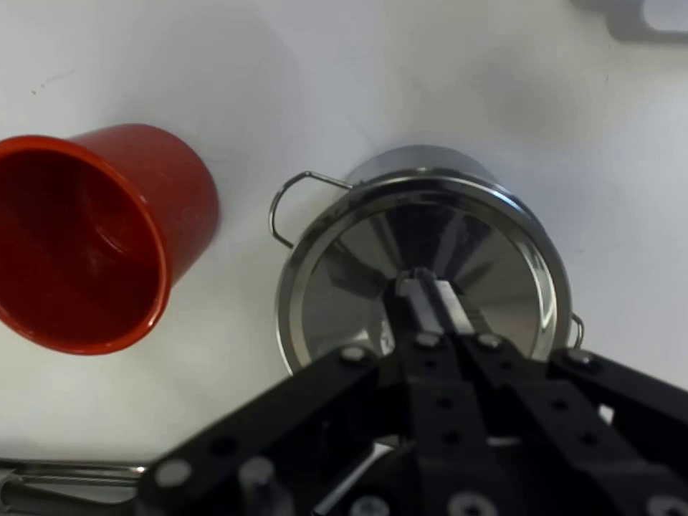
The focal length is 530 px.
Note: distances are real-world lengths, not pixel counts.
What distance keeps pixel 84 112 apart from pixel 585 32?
0.24 metres

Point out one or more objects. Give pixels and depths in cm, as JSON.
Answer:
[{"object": "red mug", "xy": [77, 244], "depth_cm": 27.0}, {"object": "pot", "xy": [420, 156], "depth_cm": 24.5}, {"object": "lid", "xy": [503, 287], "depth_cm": 18.3}]

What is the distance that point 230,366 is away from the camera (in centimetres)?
31.3

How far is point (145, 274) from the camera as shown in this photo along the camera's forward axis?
0.28 m

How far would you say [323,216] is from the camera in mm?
177

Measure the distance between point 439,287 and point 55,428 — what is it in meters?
0.31

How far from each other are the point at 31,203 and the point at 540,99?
0.23 meters

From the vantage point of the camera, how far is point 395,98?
24.2 cm

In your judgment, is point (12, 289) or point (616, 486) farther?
point (12, 289)

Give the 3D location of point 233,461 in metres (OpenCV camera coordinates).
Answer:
(-0.019, 0.034, 0.088)

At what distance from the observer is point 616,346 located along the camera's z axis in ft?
0.90

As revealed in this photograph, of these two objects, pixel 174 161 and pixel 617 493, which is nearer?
pixel 617 493

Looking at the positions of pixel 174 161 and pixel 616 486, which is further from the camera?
pixel 174 161

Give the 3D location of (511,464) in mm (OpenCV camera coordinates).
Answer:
(29, 36, 91)

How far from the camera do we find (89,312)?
9.45 inches

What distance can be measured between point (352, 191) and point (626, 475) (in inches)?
4.66

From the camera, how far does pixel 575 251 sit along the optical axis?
0.26 meters

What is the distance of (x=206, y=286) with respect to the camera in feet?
0.96
